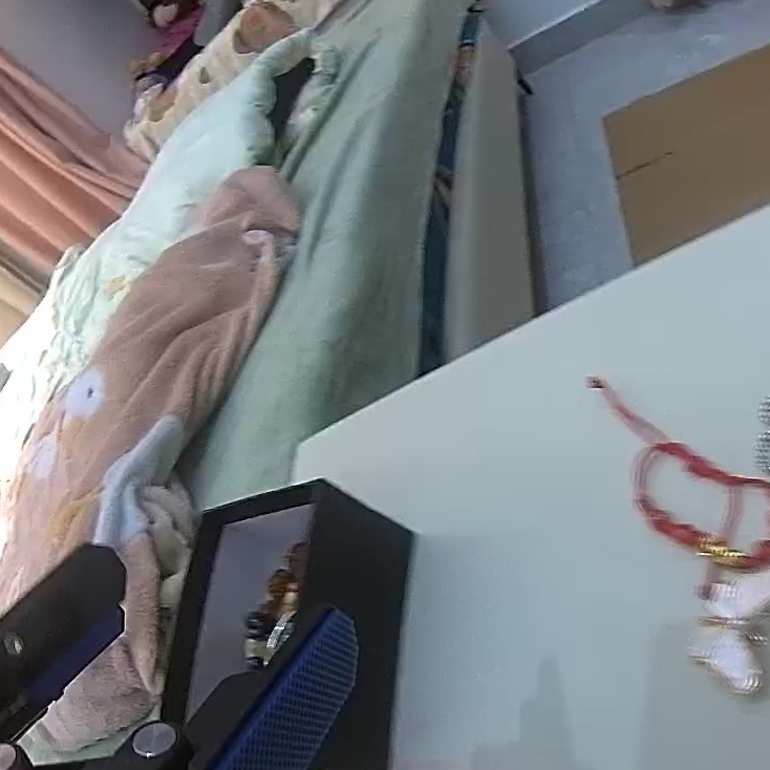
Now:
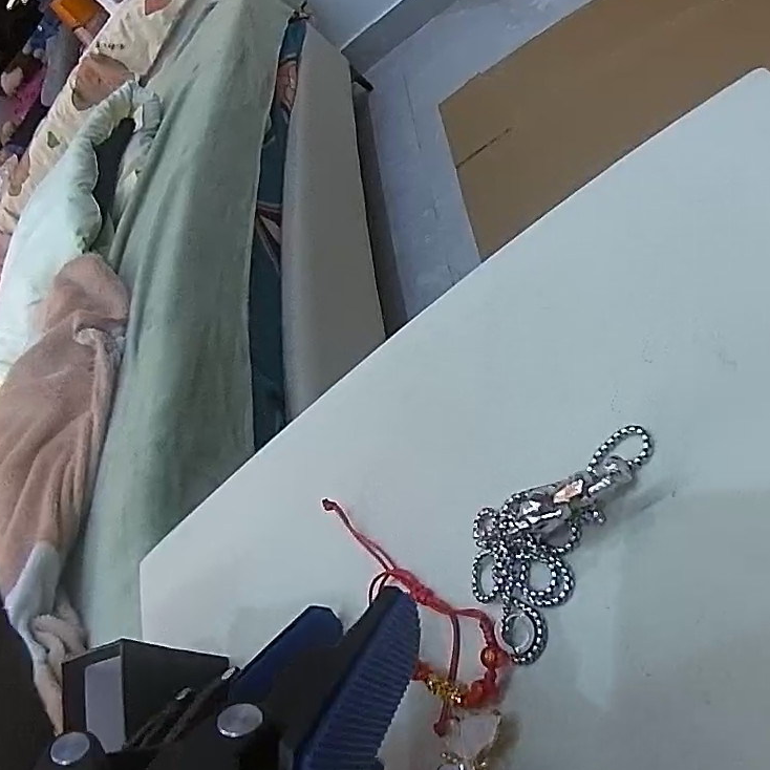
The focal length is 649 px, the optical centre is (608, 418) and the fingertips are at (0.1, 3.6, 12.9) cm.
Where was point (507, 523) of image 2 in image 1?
out of view
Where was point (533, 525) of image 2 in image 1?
out of view
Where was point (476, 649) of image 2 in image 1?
[760, 515]
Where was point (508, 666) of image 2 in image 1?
out of view
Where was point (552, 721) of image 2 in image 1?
out of view
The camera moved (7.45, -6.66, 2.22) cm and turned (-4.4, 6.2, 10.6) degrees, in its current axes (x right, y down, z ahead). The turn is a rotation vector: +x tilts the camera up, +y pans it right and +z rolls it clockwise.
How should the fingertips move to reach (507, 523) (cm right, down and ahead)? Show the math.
Same point in image 1: out of view, so can't triangulate
Depth by eye ≈ 20.2 cm
Right of the camera = (x - centre x) · depth / focal length = (507 - 608) · 20.2 / 649 = -3.1 cm
Down from the camera = (y - centre y) · depth / focal length = (523 - 418) · 20.2 / 649 = 3.3 cm
From the fingertips = (right, down, depth) - fingertips = (-3.1, 3.3, 20.2) - (0.1, 3.6, 12.9) = (-3.2, -0.3, 7.3) cm
Between the fingers? no
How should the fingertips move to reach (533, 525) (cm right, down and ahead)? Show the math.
Same point in image 1: out of view, so can't triangulate
Depth by eye ≈ 19.5 cm
Right of the camera = (x - centre x) · depth / focal length = (533 - 608) · 19.5 / 649 = -2.3 cm
Down from the camera = (y - centre y) · depth / focal length = (525 - 418) · 19.5 / 649 = 3.2 cm
From the fingertips = (right, down, depth) - fingertips = (-2.3, 3.2, 19.5) - (0.1, 3.6, 12.9) = (-2.4, -0.4, 6.6) cm
Between the fingers? no
